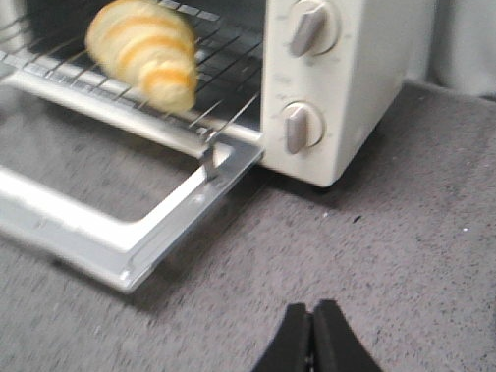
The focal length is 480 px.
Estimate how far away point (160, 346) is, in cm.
29.8
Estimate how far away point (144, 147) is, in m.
0.452
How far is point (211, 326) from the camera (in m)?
0.313
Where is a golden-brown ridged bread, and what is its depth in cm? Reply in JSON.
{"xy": [138, 39], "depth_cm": 36.3}
